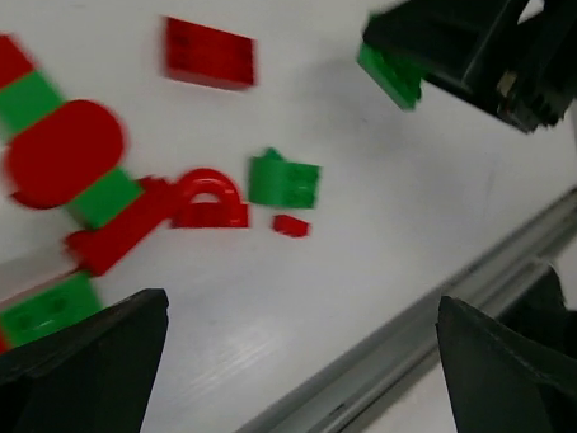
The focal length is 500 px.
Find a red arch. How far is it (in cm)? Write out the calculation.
Position in the image: (210, 199)
Edge pixels: (209, 169), (209, 227)
Size in the image = 227 − 169 = 58 px
Real size ≈ 3.9 cm
Depth = focal length × real size / size in the image = 500 × 3.9 / 58 = 33.6 cm
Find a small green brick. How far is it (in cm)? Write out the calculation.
Position in the image: (285, 179)
Edge pixels: (248, 173), (317, 186)
Size in the image = √((317 − 248)² + (186 − 173)²) = 70 px
Real size ≈ 5.0 cm
Depth = focal length × real size / size in the image = 500 × 5.0 / 70 = 35.7 cm
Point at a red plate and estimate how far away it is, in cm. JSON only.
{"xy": [207, 52], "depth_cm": 31.1}
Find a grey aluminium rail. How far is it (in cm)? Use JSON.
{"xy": [332, 398], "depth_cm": 40.7}
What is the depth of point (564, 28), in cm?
22.2
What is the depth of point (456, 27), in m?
0.24
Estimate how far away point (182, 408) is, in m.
0.31
